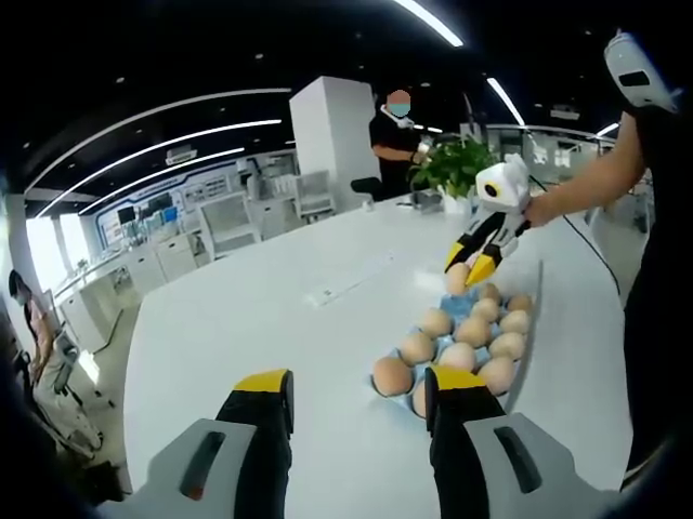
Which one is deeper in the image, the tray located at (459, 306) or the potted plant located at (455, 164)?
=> the potted plant
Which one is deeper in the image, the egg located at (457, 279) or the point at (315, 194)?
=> the point at (315, 194)
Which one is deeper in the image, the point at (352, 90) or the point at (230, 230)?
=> the point at (352, 90)
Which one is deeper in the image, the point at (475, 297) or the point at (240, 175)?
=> the point at (240, 175)
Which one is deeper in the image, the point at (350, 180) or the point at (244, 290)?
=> the point at (350, 180)
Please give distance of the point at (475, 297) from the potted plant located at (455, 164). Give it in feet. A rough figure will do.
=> 2 ft
